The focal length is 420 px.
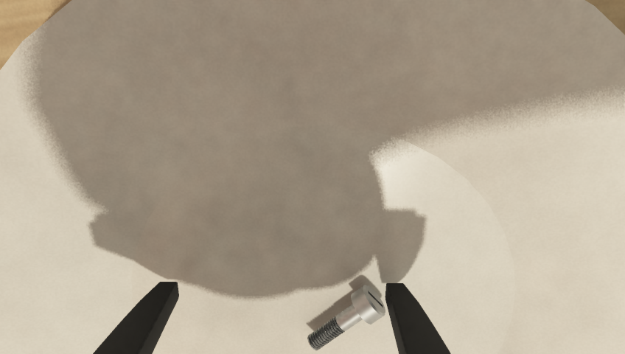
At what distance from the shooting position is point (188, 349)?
0.15 meters

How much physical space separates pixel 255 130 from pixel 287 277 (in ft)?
0.17

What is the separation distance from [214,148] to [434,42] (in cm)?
6.8

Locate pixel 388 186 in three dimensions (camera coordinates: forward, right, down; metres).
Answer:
(0.131, 0.023, 0.003)

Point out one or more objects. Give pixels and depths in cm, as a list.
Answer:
- bolt (349, 316): 13.8 cm
- plate (315, 173): 13.0 cm

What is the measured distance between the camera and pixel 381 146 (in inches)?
4.97

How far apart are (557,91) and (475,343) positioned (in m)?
0.09

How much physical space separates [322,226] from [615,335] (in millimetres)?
100

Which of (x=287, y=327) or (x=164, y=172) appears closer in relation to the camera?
(x=164, y=172)

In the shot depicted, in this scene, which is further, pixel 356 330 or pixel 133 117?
pixel 356 330

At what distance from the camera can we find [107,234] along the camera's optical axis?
13.5 cm

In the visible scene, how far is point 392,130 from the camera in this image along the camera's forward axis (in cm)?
12.4

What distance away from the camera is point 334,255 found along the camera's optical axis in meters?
0.14

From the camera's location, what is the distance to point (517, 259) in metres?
0.14

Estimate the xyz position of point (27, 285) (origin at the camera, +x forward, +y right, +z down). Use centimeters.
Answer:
(13.3, -9.0, 3.4)

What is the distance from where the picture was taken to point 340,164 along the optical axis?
0.13m

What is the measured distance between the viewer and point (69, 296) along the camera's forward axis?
140 mm

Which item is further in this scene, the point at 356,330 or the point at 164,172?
the point at 356,330
